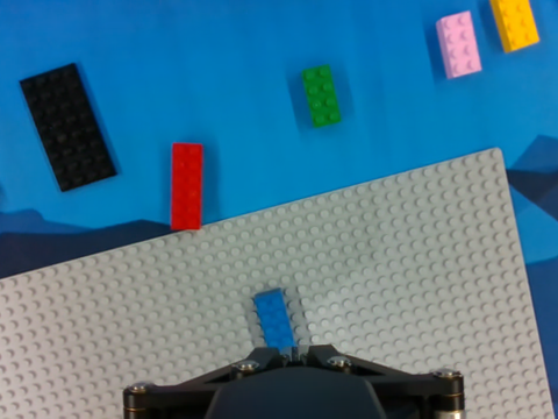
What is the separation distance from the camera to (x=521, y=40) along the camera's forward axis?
0.933 ft

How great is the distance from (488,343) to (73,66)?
0.288m

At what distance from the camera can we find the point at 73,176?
0.300 m

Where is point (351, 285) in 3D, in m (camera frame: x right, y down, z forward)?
(0.043, 0.045, 0.310)

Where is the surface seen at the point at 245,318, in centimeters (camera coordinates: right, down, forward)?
(-2.0, 6.4, 31.0)

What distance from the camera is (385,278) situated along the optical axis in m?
0.308

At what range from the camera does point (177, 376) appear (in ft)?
1.030

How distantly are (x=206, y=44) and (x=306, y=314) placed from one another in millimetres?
164

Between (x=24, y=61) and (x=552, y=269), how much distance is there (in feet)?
1.069

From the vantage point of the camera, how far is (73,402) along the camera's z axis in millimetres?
317

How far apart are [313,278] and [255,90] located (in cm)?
11.4

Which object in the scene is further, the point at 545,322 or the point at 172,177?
the point at 545,322

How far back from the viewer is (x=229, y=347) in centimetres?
31.3

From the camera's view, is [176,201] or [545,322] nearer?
[176,201]

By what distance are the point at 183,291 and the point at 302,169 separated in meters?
0.100

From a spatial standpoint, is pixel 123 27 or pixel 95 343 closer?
pixel 123 27

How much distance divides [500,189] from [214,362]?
19.8cm

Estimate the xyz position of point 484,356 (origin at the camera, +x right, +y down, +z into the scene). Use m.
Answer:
(0.125, 0.089, 0.315)

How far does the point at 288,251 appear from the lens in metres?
0.306

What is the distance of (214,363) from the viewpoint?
12.38 inches

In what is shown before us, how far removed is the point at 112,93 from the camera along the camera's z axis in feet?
0.974
